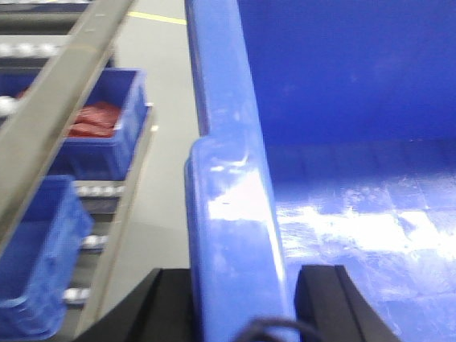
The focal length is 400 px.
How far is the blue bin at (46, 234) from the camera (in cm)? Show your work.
True size ≈ 33.9 cm
Opposite edges: (14, 339), (65, 176)
Size in the image = √((65 − 14)² + (339 − 176)²) = 171 px
Distance = focal length × true size / size in the image = 400 × 33.9 / 171 = 79.3 cm
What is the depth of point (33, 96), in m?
0.47
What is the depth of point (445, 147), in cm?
35.2
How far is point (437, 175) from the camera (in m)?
0.33
